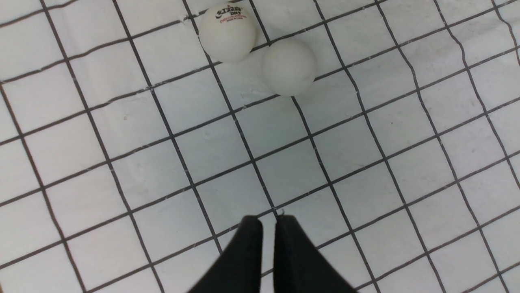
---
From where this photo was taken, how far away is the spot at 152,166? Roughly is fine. Around 10in
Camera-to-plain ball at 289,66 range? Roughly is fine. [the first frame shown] Around 10in
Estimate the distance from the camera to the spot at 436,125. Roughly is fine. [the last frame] Around 11in
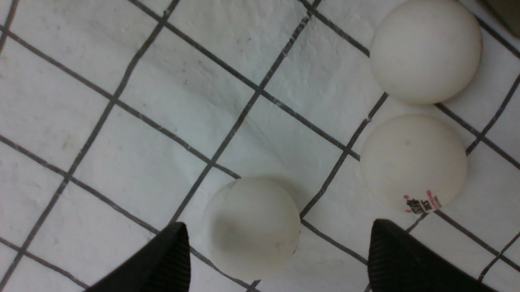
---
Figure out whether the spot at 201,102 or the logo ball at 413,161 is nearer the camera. The logo ball at 413,161
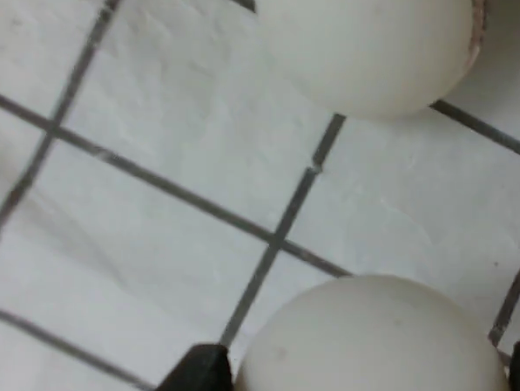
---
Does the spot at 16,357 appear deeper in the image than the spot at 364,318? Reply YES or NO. YES
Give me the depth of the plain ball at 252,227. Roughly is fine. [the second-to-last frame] Around 6in
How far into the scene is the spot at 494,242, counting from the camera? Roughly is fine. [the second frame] Around 7in
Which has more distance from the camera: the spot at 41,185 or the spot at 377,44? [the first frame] The spot at 377,44
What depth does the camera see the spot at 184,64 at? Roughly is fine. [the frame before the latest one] Around 6in
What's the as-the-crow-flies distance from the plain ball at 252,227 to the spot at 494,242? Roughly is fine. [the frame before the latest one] Around 5in
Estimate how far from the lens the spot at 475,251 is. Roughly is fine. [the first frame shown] Around 11in
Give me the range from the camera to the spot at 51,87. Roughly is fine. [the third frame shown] Around 6in
